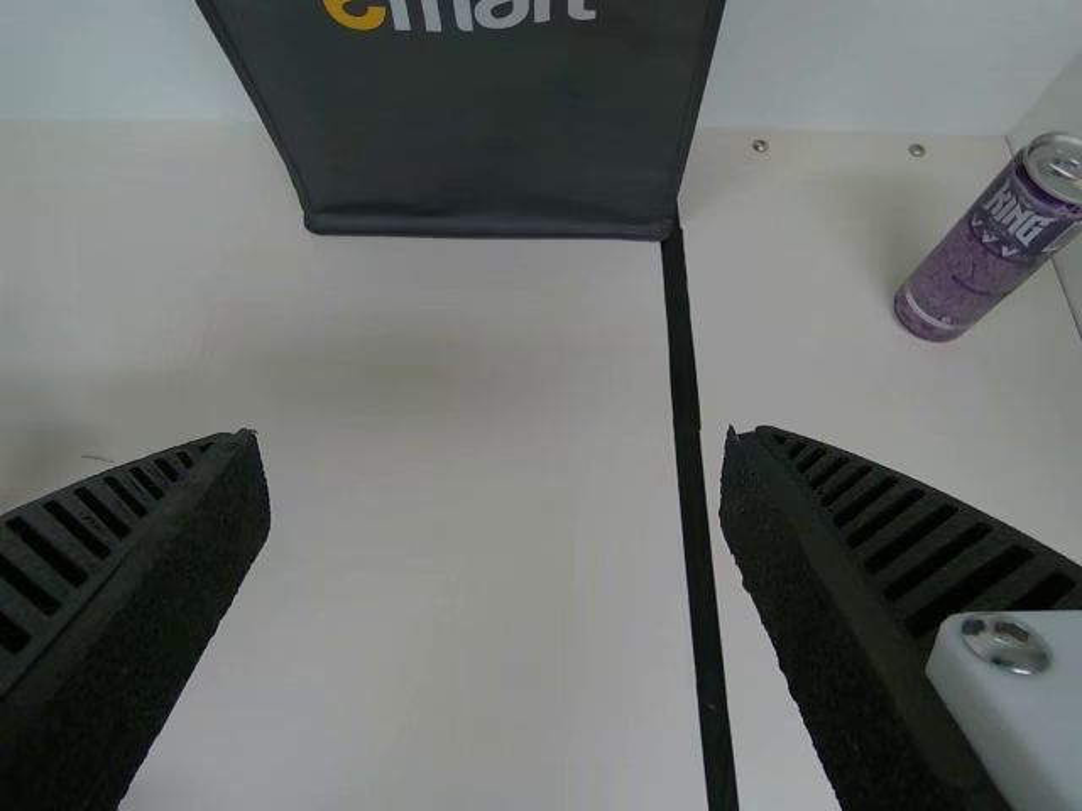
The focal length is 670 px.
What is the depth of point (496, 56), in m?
0.40
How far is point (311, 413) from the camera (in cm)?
46.9
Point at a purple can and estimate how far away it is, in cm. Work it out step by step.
Position in the image: (989, 245)
Edges: (968, 212), (1035, 269)
Size in pixels = sqrt((1035 - 968)^2 + (269 - 212)^2) = 88 px
Real size ≈ 5.3 cm
Depth = focal length * real size / size in pixels = 670 * 5.3 / 88 = 40.4 cm
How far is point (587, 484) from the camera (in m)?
0.45
